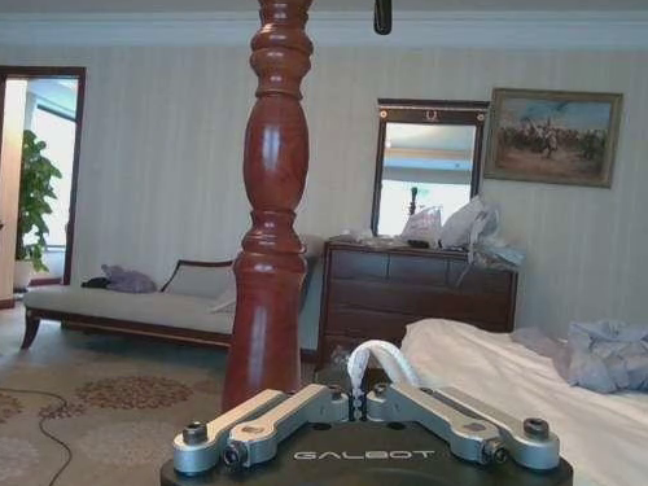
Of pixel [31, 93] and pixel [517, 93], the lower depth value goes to pixel [517, 93].
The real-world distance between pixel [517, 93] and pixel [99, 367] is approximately 3.15m.
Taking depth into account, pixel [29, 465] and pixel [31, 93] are 3.68m apart.
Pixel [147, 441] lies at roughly 2.00m from the camera.
